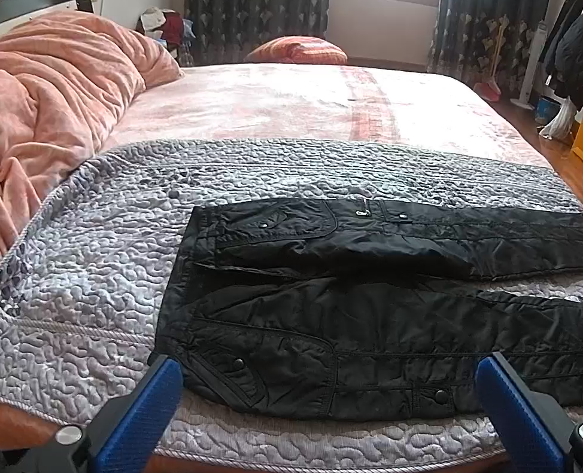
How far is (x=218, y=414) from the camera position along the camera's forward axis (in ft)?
1.373

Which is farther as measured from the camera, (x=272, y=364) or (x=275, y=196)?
(x=275, y=196)

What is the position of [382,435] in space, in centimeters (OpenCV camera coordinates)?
(10.7, 24.5, 39.3)

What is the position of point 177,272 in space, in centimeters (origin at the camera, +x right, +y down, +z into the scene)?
(-17.8, 5.4, 55.1)

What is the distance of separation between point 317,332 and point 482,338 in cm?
24.0

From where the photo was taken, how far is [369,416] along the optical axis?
40.1cm

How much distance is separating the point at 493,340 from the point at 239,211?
488 mm

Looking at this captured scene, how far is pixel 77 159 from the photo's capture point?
73.2 cm

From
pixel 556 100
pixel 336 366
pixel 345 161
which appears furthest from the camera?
pixel 556 100

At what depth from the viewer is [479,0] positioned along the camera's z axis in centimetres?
253.2

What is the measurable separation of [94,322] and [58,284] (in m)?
0.120

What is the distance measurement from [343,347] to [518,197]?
0.631 metres

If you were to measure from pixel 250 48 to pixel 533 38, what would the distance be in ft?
9.036

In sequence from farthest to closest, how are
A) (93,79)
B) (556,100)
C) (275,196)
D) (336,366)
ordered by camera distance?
(556,100), (93,79), (275,196), (336,366)

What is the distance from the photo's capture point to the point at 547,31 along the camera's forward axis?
2447mm

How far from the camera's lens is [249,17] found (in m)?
2.849

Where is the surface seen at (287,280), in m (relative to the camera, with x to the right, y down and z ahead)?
(-0.006, 0.063, 0.527)

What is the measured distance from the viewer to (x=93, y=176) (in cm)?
77.2

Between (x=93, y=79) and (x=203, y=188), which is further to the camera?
(x=93, y=79)

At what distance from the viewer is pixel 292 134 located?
3.264 ft

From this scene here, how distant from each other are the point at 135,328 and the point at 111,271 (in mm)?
132

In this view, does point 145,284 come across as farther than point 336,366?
Yes

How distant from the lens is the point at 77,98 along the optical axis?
2.655ft
